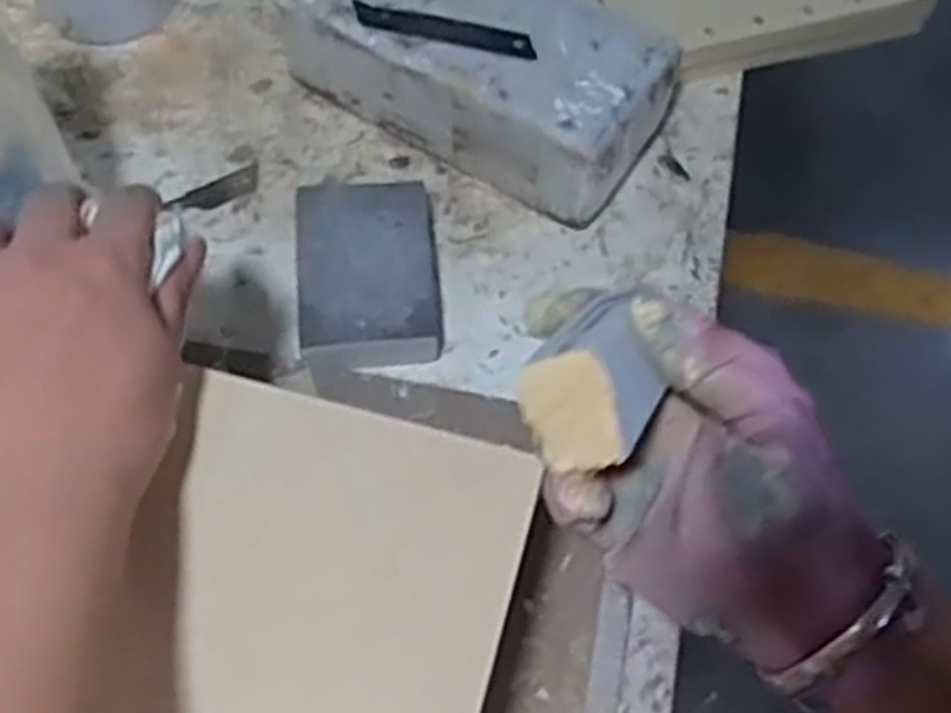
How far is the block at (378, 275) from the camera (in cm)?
53.6
